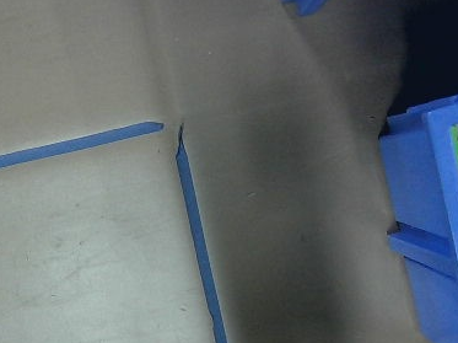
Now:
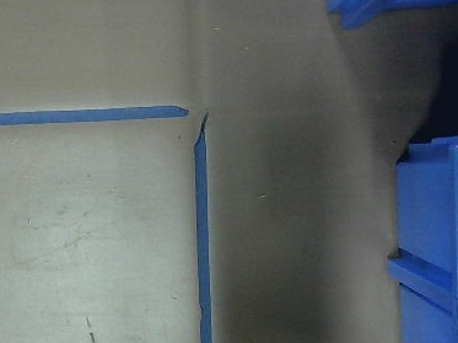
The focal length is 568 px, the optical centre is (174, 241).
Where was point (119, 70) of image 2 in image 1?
[89, 97]
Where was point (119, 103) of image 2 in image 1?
[95, 129]
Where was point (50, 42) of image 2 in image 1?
[18, 82]
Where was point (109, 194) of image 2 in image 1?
[101, 220]
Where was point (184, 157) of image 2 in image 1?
[168, 170]
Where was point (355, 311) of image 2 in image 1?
[364, 292]
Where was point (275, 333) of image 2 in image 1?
[289, 327]
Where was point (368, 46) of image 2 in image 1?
[329, 28]
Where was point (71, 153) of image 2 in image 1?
[57, 185]
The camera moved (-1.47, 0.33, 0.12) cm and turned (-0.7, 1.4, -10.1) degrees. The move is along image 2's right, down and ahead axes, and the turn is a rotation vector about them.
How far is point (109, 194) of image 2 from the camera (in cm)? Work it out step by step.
Same point in image 1: (101, 220)
Lens distortion: small
Corrected for the turn = (101, 220) rotated by (0.7, -1.4, 10.1) degrees = (92, 199)
Disparity in x = 92 - 109 = -17 px
Pixels from centre = 92 - 174 = -82 px
Depth = (focal length * move right - pixels from centre * move ahead) / disparity = (568 * (-1.47) - (-82) * 0.12) / (-17) = (-834.96 - (-9.84)) / (-17) = -825.12 / (-17) = 48.5 cm
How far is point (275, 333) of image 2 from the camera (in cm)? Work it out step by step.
Same point in image 1: (289, 327)
Lens distortion: small
Corrected for the turn = (289, 327) rotated by (0.7, -1.4, 10.1) degrees = (258, 337)
Disparity in x = 258 - 275 = -17 px
Pixels from centre = 258 - 174 = 84 px
Depth = (focal length * move right - pixels from centre * move ahead) / disparity = (568 * (-1.47) - 84 * 0.12) / (-17) = (-834.96 - 10.08) / (-17) = -845.04 / (-17) = 49.7 cm
